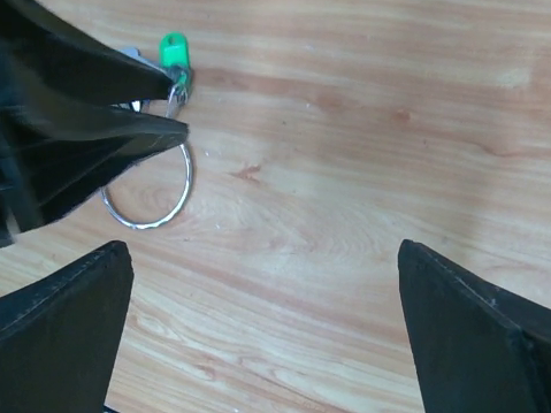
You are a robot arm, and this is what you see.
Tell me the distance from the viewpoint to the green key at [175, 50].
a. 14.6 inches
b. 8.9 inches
a

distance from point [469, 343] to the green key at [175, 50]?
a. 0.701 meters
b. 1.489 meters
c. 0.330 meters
c

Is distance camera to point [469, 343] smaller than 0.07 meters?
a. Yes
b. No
b

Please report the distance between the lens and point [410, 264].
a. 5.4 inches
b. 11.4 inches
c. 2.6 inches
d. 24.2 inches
a

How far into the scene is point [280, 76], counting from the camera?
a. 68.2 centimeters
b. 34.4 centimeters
b

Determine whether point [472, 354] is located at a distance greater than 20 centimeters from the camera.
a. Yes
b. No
b

